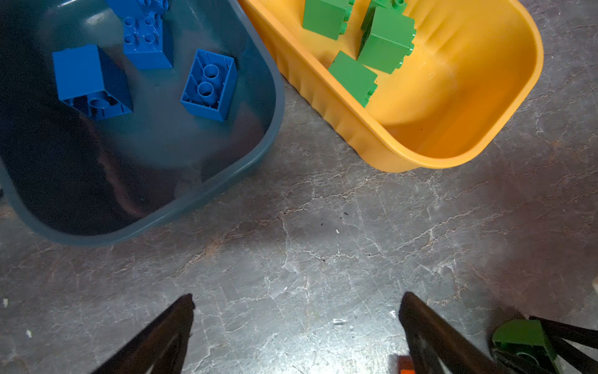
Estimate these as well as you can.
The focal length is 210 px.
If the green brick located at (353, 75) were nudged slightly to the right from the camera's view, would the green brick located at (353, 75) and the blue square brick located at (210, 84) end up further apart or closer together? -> Further apart.
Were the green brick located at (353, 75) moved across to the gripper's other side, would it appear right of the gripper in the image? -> No.
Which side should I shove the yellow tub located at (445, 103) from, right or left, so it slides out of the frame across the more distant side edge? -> Right.
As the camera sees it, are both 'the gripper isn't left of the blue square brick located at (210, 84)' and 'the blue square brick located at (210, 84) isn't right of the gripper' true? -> Yes.
